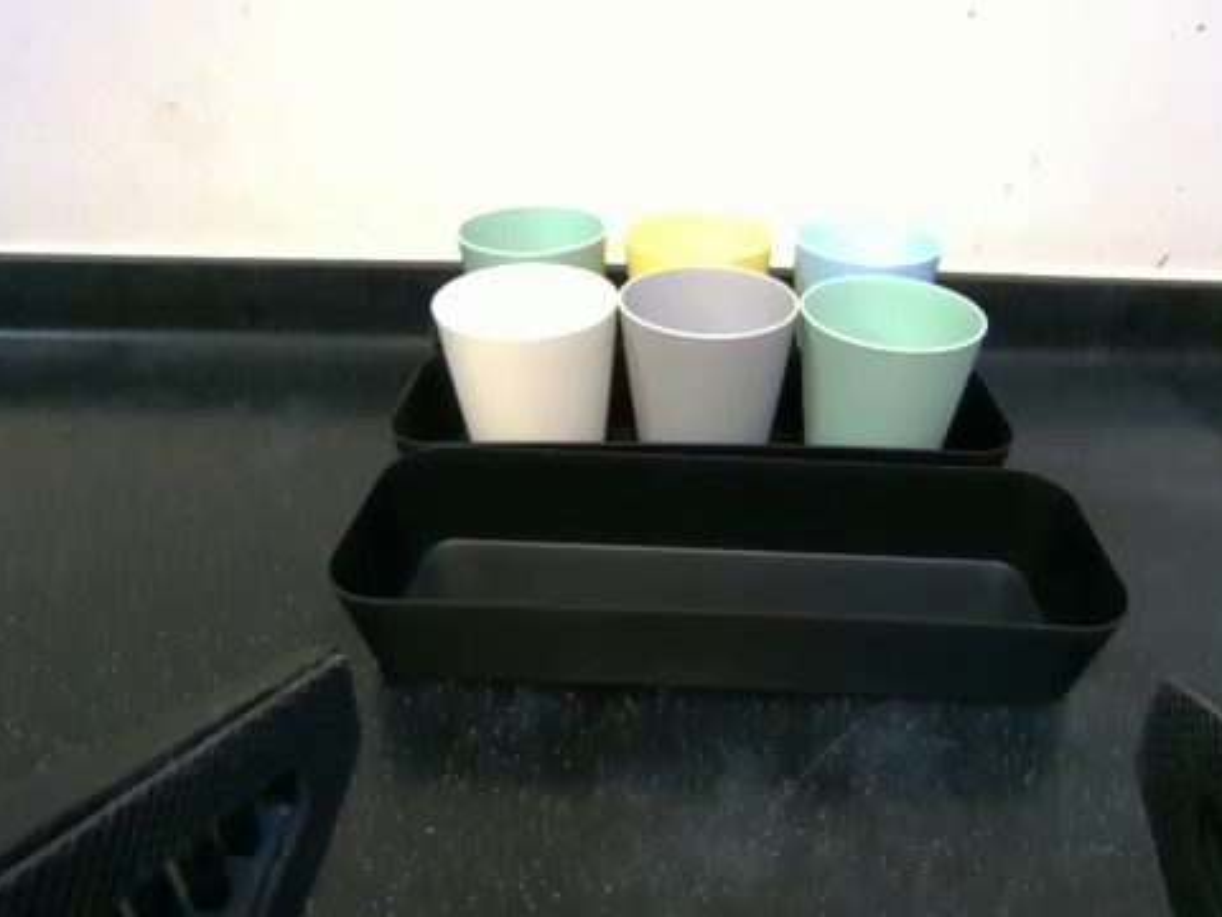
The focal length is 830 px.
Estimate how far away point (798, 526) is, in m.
0.342
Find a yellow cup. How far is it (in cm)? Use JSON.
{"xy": [675, 240], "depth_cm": 41.9}
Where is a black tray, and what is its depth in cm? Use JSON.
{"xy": [596, 569], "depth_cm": 33.8}
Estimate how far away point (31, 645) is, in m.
0.298
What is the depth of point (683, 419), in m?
0.346
